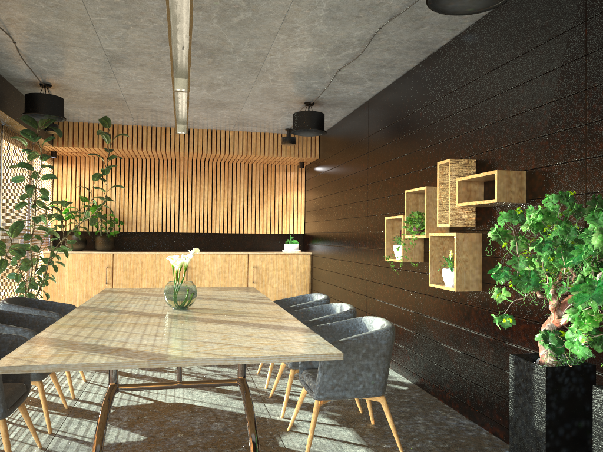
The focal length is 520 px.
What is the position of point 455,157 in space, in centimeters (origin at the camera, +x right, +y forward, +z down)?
(144, 488, -64)

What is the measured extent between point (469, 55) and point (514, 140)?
3.63 ft

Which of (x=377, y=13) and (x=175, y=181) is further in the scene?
(x=175, y=181)

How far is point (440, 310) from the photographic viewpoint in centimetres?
512

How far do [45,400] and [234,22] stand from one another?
140 inches

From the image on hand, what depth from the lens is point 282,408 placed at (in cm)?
458

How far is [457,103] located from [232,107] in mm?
3875

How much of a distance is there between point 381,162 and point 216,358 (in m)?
4.46

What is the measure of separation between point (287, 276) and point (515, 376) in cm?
724

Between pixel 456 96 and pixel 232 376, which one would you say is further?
pixel 232 376

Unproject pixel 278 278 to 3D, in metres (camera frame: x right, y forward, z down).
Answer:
(-0.44, 10.14, 1.01)

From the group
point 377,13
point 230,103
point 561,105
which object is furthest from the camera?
point 230,103

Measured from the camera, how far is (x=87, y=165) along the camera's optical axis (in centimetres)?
998

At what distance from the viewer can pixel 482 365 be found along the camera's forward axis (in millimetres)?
4388

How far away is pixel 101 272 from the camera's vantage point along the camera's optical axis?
943 centimetres

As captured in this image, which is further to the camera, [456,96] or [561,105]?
[456,96]

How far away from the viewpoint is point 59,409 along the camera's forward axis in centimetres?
472

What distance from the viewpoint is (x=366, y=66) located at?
5.82 m

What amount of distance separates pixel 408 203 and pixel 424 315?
119cm

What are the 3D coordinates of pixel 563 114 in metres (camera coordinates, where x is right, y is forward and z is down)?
(1.75, 3.50, -0.75)

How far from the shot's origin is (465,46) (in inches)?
187

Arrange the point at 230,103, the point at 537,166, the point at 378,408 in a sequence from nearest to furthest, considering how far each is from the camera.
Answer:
the point at 537,166, the point at 378,408, the point at 230,103

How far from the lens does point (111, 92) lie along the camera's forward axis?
703 centimetres
